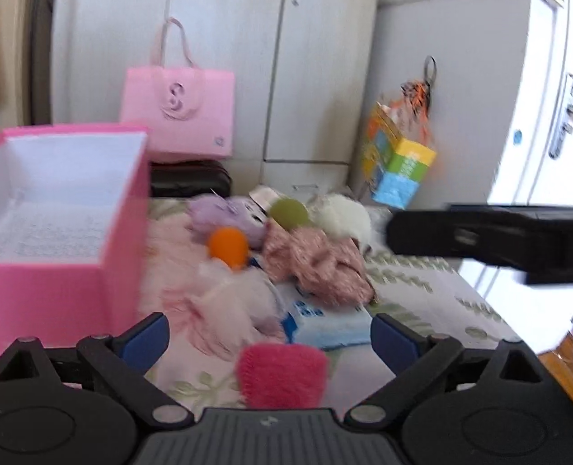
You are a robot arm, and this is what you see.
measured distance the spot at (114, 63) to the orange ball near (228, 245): 83.7 centimeters.
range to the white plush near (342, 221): 33.7 centimeters.
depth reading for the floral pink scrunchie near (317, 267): 25.4 centimeters.
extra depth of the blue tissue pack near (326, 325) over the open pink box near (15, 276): 13.6 centimeters.
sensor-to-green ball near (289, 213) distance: 32.6 centimeters.
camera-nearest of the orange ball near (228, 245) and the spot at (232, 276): The spot at (232, 276).
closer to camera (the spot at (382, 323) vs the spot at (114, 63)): The spot at (382, 323).
